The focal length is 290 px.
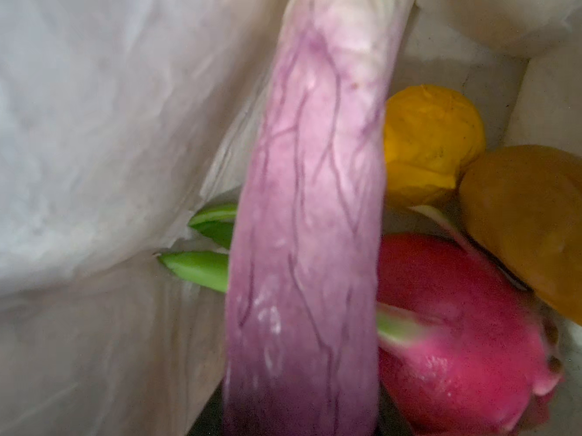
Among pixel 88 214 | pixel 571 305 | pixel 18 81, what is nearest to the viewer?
pixel 18 81

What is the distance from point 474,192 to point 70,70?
0.486 feet

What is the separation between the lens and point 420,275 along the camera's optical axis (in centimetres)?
12.2

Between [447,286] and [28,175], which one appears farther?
[447,286]

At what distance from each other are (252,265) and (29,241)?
1.69 inches

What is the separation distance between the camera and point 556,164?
0.379 feet

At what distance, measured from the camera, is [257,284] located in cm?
6.0

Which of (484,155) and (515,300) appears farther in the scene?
(484,155)

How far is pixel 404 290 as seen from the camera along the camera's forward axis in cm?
12.0

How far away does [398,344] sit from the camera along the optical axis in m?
0.12

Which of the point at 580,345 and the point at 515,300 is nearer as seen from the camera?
the point at 515,300

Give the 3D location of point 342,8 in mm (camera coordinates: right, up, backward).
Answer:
(10, 37, -55)

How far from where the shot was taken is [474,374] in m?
0.11

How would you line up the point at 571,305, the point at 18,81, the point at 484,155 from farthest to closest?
the point at 484,155 > the point at 571,305 > the point at 18,81

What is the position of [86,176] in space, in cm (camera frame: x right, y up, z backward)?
(-4.0, 0.7, -5.8)

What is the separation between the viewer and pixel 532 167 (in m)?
0.12

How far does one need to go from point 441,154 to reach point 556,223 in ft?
0.17

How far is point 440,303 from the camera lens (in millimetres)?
117

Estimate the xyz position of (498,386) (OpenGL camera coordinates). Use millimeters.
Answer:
(82, -63, -113)

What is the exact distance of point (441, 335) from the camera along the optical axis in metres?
0.11

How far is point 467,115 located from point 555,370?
11.1cm

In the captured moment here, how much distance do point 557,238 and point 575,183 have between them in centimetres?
2.1

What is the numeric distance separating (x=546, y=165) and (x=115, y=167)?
15.1 centimetres
